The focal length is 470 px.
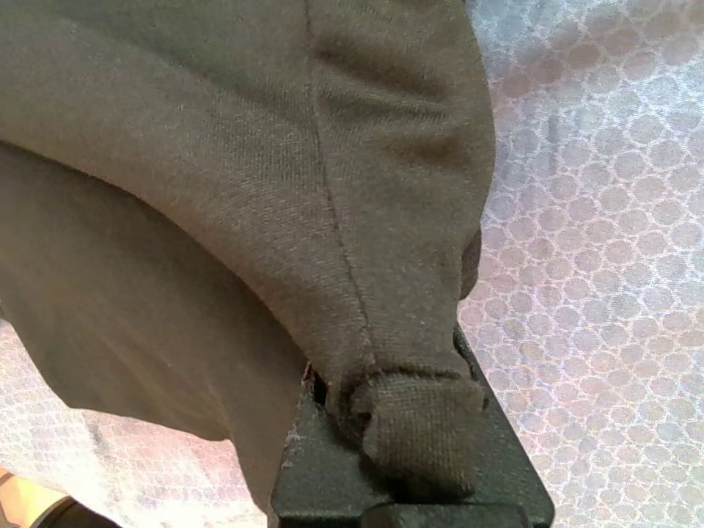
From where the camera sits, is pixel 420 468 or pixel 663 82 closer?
pixel 420 468

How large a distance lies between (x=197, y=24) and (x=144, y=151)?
0.116ft

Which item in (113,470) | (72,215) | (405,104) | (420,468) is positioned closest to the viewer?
(420,468)

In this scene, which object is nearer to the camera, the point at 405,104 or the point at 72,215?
the point at 405,104

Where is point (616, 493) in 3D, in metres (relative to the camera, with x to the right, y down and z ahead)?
(0.093, 0.081, 0.166)

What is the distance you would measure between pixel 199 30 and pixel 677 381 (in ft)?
0.57

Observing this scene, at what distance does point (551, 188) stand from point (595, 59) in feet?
0.12

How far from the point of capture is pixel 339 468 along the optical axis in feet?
0.24

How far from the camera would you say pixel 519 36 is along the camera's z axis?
0.13m

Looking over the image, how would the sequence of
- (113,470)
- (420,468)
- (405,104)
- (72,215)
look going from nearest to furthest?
(420,468)
(405,104)
(72,215)
(113,470)

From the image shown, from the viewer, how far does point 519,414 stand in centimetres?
16.6

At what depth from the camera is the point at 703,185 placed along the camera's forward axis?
0.426ft

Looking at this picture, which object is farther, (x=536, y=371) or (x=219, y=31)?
(x=536, y=371)

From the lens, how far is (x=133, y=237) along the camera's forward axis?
0.478 ft

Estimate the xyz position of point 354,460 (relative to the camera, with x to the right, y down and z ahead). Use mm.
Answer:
(0, 31, 75)

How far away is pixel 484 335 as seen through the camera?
0.16m

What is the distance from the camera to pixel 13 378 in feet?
0.86

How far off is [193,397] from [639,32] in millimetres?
177

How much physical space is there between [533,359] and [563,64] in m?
0.09

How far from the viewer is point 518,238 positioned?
0.15 m

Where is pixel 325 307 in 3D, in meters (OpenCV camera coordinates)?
(-0.005, 0.008, 0.088)

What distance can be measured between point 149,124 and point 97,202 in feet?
0.15

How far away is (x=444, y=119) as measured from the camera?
109 millimetres
